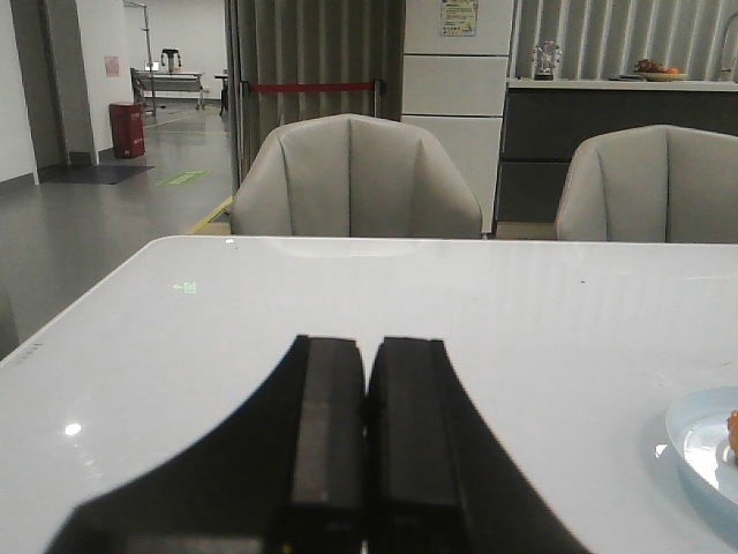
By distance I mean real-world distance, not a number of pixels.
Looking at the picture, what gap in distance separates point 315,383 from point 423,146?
1.103 m

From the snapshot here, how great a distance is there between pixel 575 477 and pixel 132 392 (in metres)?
0.356

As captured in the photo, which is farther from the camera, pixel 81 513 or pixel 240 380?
pixel 240 380

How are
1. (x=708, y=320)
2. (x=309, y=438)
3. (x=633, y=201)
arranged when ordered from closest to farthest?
(x=309, y=438)
(x=708, y=320)
(x=633, y=201)

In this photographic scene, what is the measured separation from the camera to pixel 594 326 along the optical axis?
620mm

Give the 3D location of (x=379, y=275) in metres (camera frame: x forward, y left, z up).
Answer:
(0.757, -0.013, -0.032)

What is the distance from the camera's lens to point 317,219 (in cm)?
116.3

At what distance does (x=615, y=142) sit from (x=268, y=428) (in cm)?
114.3

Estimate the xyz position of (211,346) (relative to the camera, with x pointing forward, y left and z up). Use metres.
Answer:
(0.562, 0.157, -0.094)

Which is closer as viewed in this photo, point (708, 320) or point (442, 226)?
point (708, 320)

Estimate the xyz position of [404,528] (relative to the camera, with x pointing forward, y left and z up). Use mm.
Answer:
(70, -4, -34)

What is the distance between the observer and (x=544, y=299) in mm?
688

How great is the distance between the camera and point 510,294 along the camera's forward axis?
2.291ft

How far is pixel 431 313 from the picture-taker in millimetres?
643

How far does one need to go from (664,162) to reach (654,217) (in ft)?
0.358

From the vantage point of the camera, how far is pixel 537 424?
1.469 feet

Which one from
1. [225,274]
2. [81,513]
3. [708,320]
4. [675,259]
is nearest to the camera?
[81,513]

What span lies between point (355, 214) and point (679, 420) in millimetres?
821

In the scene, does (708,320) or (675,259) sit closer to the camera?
(708,320)

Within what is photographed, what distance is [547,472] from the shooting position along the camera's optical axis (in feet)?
1.297

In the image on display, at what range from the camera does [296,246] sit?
2.858 feet

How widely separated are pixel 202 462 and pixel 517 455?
383 millimetres

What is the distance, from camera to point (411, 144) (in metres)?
1.168
